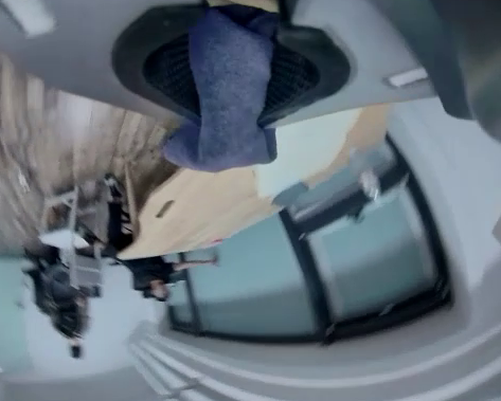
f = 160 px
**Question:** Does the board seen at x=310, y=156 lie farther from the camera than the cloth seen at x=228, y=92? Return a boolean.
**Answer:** true

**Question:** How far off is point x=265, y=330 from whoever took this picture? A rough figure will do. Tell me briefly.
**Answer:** Maybe 1348mm.

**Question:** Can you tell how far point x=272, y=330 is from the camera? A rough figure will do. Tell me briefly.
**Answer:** It's roughly 1303mm from the lens.

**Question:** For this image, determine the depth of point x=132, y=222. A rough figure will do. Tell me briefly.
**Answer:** Around 855mm.

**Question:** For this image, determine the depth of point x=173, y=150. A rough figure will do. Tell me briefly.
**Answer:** It's about 111mm away.

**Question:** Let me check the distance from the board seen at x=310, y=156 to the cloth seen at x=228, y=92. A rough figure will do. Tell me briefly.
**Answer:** approx 339mm

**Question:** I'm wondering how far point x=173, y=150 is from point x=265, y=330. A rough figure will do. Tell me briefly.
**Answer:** Around 1842mm, point to point.

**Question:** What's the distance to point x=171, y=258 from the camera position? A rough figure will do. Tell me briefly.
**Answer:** I'd estimate 2390mm.

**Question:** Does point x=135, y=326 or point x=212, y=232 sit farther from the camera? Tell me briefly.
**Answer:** Point x=135, y=326 is the more distant one.

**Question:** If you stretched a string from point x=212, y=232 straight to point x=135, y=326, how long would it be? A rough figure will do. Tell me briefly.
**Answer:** About 3333mm apart.

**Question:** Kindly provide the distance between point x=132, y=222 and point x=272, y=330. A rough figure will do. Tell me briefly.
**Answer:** About 1569mm.

